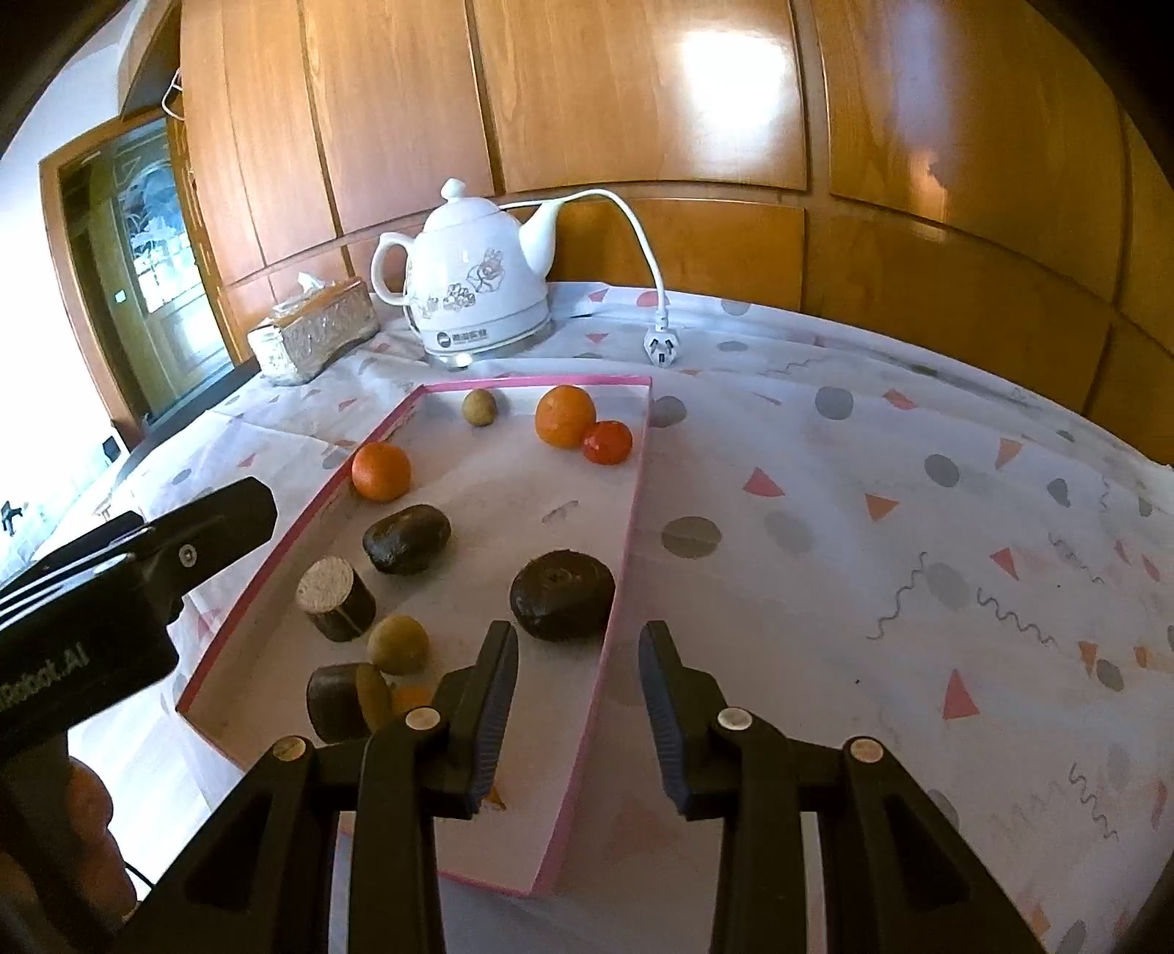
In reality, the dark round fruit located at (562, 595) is 4.2 cm wide.
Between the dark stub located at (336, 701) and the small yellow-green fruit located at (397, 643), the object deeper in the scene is the small yellow-green fruit.
